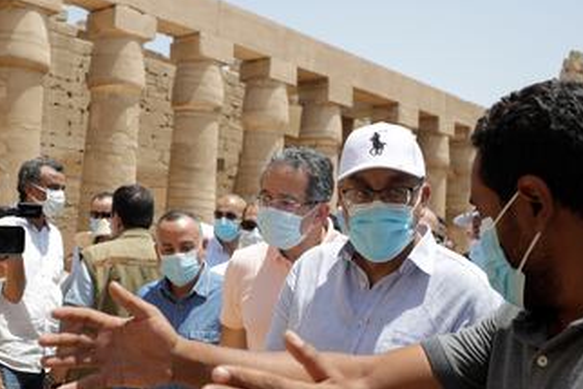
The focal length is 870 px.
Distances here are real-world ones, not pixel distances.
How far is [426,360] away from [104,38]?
8.56 metres

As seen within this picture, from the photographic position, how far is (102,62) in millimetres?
9802

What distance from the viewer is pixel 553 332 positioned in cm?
161

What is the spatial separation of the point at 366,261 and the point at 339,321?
0.21m

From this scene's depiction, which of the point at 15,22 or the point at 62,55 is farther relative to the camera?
the point at 62,55

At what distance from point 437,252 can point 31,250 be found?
299cm

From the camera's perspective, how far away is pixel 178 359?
6.57ft

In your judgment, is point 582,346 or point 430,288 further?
point 430,288

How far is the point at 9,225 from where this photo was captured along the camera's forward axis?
9.45 feet

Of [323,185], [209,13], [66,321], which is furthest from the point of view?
[209,13]

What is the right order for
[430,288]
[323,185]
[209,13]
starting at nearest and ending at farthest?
[430,288] → [323,185] → [209,13]

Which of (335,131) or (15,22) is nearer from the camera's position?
(15,22)

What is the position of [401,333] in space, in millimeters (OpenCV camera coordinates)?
(306, 402, 2575)

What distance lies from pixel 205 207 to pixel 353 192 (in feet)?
28.3

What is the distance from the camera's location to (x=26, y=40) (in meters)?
8.67

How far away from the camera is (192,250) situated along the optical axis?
3969 millimetres

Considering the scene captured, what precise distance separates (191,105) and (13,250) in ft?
27.2

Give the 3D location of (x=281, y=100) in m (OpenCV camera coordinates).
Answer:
(-0.17, -1.27, 11.95)

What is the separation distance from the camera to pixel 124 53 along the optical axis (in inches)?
384

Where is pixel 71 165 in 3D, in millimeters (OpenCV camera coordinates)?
(-3515, -476, 13588)

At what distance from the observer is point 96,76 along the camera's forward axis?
9.85 m

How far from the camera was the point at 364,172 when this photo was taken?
2.69m

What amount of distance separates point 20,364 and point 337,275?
9.00 feet
